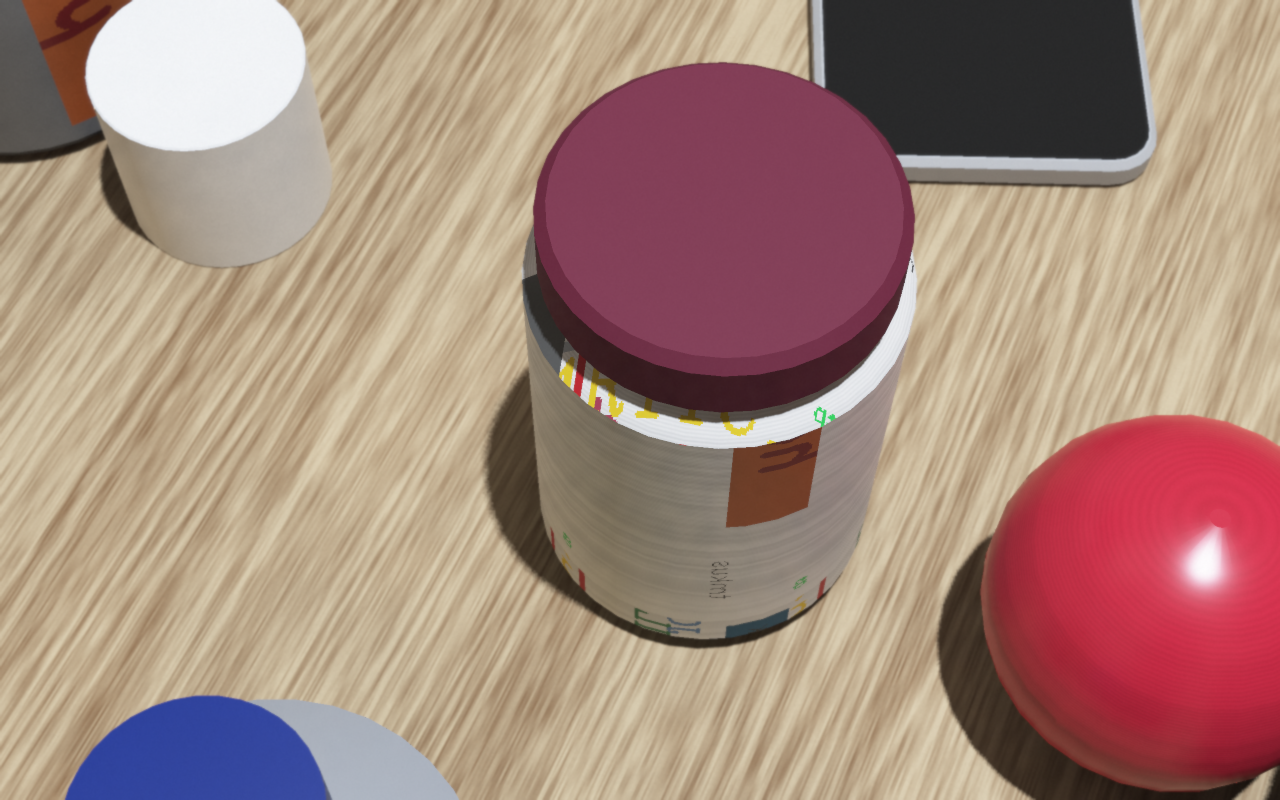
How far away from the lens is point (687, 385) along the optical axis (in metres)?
0.29

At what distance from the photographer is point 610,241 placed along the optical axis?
300 millimetres

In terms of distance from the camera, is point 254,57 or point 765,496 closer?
point 765,496

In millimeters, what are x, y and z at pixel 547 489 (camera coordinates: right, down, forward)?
(-17, 17, 361)

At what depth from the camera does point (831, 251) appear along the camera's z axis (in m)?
0.30

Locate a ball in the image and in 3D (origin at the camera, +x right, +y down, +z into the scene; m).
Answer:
(1145, 602), at (0.082, 0.033, 0.316)

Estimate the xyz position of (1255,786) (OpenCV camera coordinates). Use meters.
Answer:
(0.115, 0.073, 0.365)

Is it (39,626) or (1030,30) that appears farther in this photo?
(1030,30)

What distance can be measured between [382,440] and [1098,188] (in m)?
0.17

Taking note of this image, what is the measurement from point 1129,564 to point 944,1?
0.18m

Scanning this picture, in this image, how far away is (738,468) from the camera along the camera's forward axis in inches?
12.26

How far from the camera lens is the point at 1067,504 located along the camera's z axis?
1.082 ft

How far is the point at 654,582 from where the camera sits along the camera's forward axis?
35.4cm

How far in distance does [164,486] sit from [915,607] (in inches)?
6.02

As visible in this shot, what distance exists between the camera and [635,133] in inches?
12.23

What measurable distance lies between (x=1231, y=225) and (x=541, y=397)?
0.592 feet

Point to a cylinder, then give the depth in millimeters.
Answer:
[212,126], 387 millimeters

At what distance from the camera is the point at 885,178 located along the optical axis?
12.07 inches

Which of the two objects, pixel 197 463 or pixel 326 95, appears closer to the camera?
pixel 197 463
